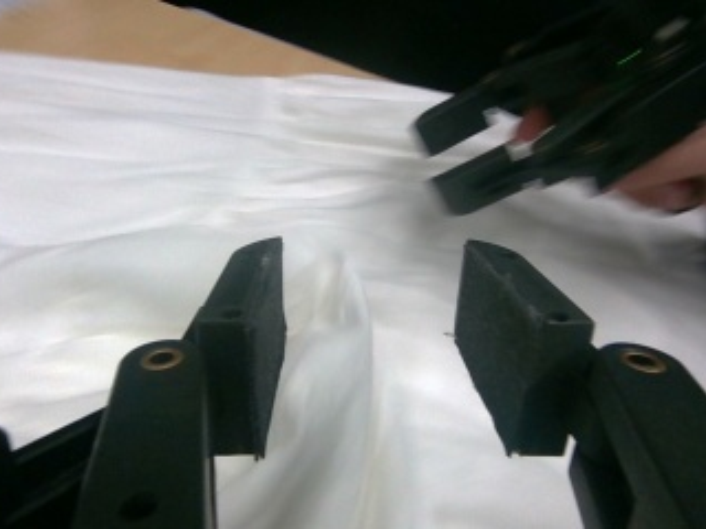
Depth-wise, which is further back, the surface at 312,470 or the surface at 290,287? Answer: The surface at 290,287 sits farther back.
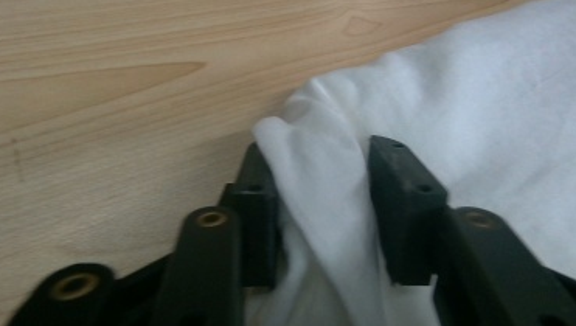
Depth-wise, which is further back, the surface at 264,221 or the surface at 478,197? Answer: The surface at 478,197 sits farther back.
